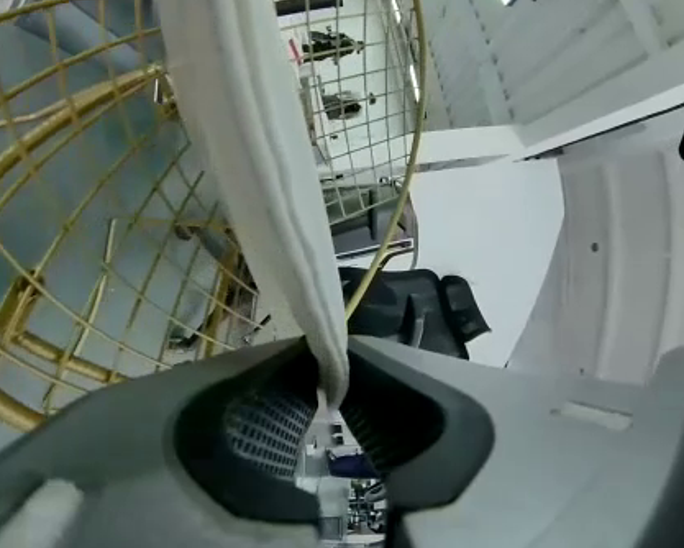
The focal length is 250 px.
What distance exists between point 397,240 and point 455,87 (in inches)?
129.41

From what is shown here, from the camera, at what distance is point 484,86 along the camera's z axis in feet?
7.117

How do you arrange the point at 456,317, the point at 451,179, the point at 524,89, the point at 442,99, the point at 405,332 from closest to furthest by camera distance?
the point at 405,332
the point at 456,317
the point at 524,89
the point at 451,179
the point at 442,99

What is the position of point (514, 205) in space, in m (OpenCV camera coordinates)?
(2.241, -0.779, 2.809)

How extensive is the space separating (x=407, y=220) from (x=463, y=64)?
303.3 cm

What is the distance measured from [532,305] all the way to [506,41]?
3.312 meters

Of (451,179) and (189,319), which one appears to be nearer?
(189,319)

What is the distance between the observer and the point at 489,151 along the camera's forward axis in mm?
1933

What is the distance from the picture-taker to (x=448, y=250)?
9.471 ft

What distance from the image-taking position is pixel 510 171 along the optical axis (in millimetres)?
2720

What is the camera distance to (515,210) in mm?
2822

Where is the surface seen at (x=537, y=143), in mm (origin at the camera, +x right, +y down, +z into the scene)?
(1741, -1034, 1678)

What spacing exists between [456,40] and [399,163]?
2.713 m

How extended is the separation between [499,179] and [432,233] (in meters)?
1.166

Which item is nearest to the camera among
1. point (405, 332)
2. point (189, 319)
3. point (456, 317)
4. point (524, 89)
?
point (405, 332)

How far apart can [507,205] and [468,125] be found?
1.388m

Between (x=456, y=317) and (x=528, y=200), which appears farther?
(x=528, y=200)

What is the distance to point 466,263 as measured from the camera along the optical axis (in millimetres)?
2927

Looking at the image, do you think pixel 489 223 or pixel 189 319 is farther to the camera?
pixel 489 223

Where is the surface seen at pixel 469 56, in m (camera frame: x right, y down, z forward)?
(1.840, -2.817, 2.370)

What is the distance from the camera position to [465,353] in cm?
94.5

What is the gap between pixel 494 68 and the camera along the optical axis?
2.054m

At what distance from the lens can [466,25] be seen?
2.090 metres
